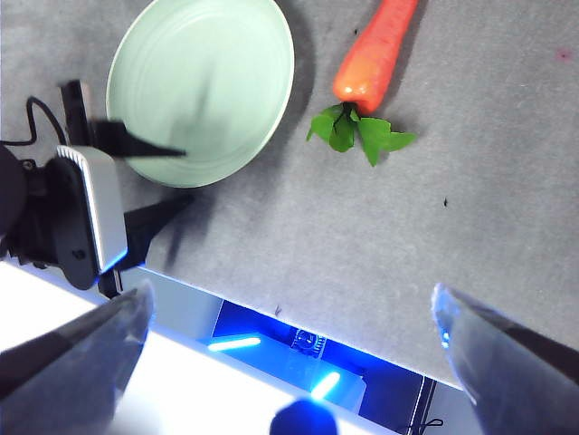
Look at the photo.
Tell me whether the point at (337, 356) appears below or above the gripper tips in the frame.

below

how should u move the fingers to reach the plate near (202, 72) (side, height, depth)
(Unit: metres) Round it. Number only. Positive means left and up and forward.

[0.09, 0.06, 0.31]

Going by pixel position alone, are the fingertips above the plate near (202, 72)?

no

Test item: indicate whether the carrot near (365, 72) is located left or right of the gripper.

right

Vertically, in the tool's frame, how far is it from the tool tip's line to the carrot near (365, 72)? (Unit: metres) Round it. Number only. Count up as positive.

0.06

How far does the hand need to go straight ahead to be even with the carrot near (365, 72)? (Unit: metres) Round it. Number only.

0.21

